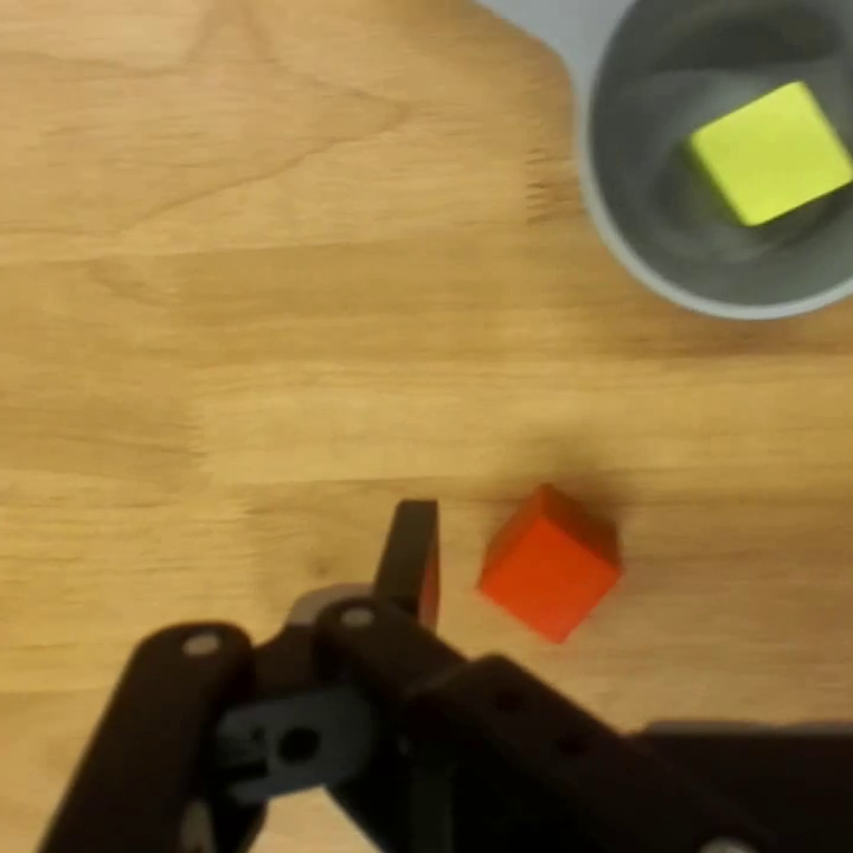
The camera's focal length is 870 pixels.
the yellow block how wide
Options: 6.5 centimetres | 3.1 centimetres
3.1 centimetres
camera to the yellow block distance pls
Options: 47.7 centimetres | 9.9 centimetres | 21.7 centimetres
21.7 centimetres
